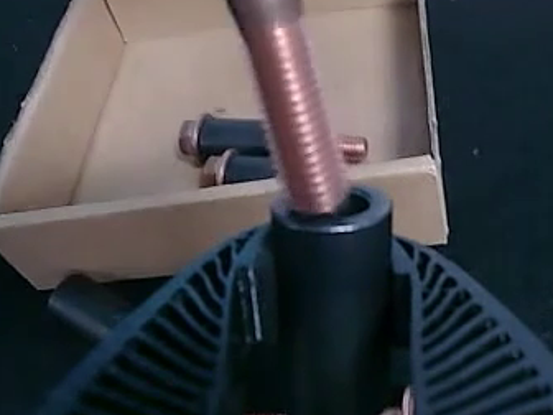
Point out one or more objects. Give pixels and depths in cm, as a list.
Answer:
- black sleeve (329,292): 11.9 cm
- box (145,84): 36.5 cm

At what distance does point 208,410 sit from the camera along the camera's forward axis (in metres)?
0.10

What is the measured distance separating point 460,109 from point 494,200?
0.172ft

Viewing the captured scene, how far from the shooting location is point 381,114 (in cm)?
31.6

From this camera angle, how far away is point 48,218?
26.7 centimetres

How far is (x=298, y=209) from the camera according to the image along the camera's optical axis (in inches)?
4.71

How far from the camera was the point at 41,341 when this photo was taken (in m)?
0.29

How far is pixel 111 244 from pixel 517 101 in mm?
172

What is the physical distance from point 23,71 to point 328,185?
0.33 meters

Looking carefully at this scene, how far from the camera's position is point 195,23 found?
375 mm

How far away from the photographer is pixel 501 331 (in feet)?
0.34

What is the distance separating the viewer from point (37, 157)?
30.3 cm

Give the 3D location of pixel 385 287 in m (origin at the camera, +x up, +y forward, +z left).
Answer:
(-0.013, 0.123, -0.018)

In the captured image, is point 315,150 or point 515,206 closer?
point 315,150

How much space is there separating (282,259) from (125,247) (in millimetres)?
165

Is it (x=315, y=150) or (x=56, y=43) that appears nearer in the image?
(x=315, y=150)

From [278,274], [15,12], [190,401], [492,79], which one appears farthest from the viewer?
[15,12]

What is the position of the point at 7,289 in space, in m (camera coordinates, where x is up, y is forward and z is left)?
(-0.031, 0.309, 0.104)
